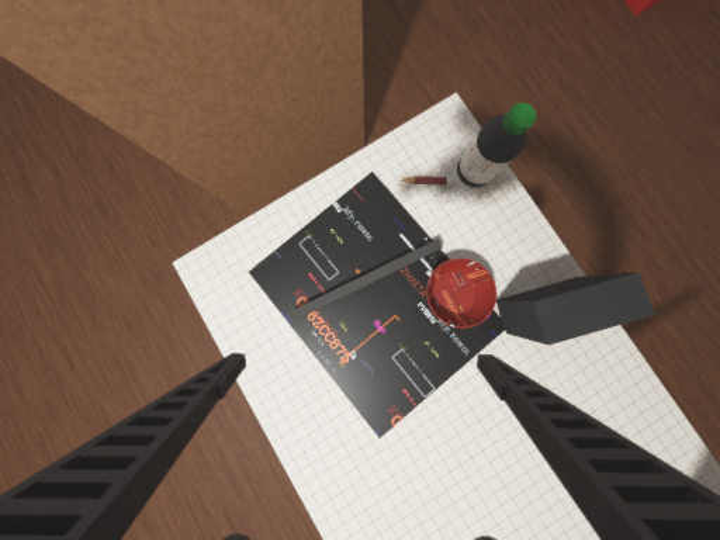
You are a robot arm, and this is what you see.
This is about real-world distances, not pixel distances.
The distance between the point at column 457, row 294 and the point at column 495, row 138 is 22 cm.
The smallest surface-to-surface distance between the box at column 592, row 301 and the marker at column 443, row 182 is 19 cm.
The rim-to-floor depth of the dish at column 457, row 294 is 3 cm.
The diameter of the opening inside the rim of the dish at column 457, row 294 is 10 cm.
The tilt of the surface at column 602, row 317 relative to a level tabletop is 0°.
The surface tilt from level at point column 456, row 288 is 0°.
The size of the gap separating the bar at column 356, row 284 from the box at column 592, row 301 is 11 cm.
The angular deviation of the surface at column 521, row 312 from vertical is 0°.
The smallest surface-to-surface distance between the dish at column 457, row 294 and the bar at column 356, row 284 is 2 cm.
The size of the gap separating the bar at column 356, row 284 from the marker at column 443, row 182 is 9 cm.
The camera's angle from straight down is 5°.
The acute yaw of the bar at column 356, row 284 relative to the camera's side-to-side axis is 26°.
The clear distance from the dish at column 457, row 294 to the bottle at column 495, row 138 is 12 cm.
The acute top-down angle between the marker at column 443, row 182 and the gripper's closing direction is 2°.
